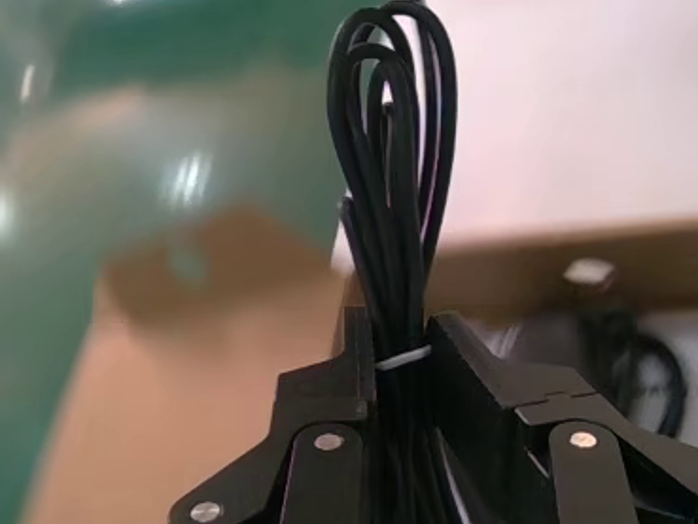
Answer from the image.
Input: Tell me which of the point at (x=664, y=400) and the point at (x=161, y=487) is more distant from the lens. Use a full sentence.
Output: As for the point at (x=664, y=400) and the point at (x=161, y=487), the farther away is the point at (x=161, y=487).
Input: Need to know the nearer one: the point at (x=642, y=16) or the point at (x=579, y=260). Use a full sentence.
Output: Comparing how far the point at (x=642, y=16) and the point at (x=579, y=260) are from the camera, the nearer is the point at (x=579, y=260).
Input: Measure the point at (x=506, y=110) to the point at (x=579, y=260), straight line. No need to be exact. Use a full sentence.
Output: Going straight from the point at (x=506, y=110) to the point at (x=579, y=260) covers 5 in.
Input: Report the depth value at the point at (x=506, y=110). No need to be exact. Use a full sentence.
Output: The range from the camera to the point at (x=506, y=110) is 16 in.
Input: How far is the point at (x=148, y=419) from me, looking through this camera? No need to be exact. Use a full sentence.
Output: The distance from the camera to the point at (x=148, y=419) is 15 in.
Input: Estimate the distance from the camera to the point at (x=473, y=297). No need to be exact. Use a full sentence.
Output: The z-distance from the camera to the point at (x=473, y=297) is 14 in.
